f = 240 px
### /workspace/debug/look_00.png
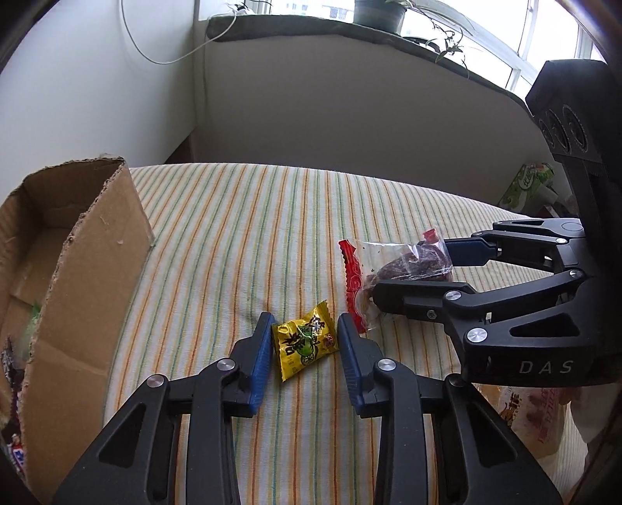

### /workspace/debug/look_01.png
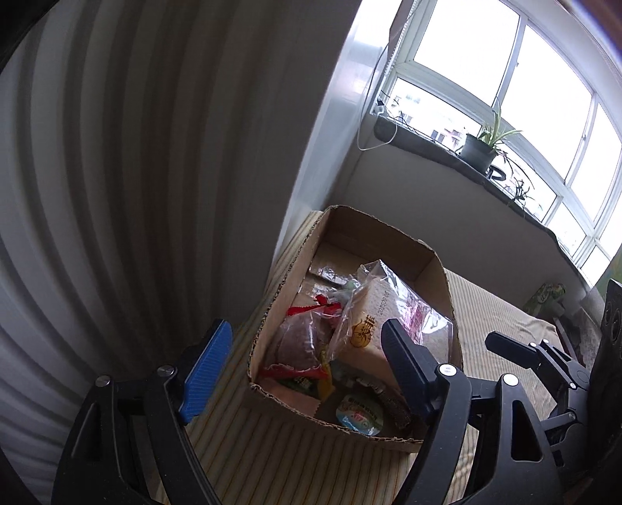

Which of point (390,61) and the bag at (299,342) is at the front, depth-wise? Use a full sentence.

Comparing how far point (390,61) and the bag at (299,342) are from the camera, the nearer is the bag at (299,342).

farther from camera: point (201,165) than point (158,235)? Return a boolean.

false

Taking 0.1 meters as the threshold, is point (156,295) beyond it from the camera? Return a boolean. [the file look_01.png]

true

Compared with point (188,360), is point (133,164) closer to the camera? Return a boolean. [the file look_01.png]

false

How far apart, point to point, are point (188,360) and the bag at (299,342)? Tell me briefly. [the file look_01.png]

Straight-line distance, point (188,360) to the bag at (299,342): 0.110 meters.

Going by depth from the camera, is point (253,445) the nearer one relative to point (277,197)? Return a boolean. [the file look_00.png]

true

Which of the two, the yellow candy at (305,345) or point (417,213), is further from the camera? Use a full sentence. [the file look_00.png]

Between the yellow candy at (305,345) and point (417,213), the object deeper in the scene is point (417,213).

